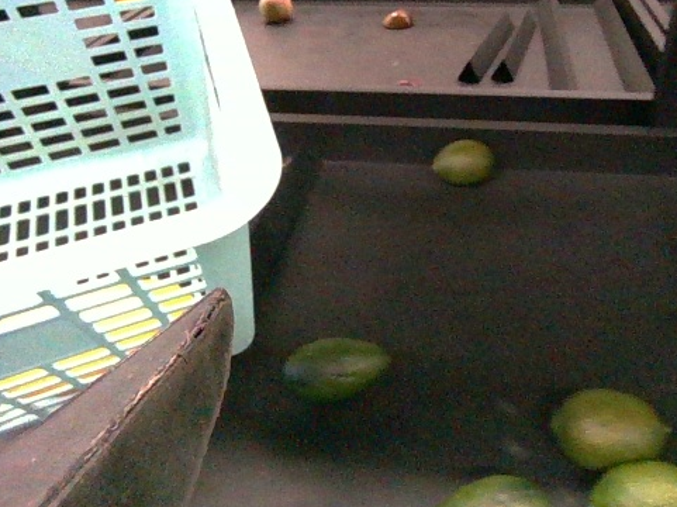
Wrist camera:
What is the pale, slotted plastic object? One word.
Basket
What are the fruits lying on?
They are lying on a dark, nearly black flat surface.
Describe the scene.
Several green, lime-like fruits are scattered over a dark surface, next to a pale mint plastic basket with slotted sides. Something yellow shows through the basket's lower slots, and a worn brown gripper finger reaches in from the lower left. In the background is a grayish-brown surface with two small round items and some dark metal-looking strips.
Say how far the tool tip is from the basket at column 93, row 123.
~42.0 centimetres.
